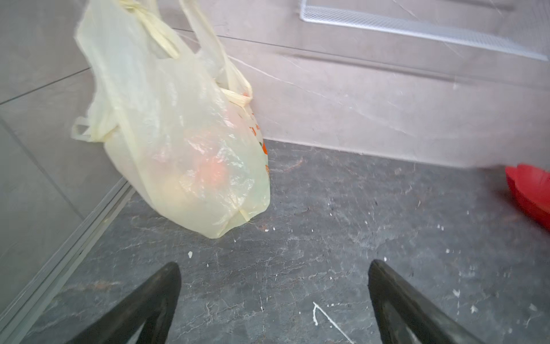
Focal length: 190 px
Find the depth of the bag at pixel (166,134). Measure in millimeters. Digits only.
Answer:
270
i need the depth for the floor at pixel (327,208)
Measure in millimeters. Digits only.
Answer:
407
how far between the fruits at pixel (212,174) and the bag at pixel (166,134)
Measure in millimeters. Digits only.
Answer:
86
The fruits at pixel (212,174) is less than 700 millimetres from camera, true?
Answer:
yes
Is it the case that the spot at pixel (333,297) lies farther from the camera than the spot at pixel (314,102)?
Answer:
no
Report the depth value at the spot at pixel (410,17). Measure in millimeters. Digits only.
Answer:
392
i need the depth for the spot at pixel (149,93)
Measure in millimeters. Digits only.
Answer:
250
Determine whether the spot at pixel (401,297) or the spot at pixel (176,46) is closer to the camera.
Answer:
spot at pixel (401,297)
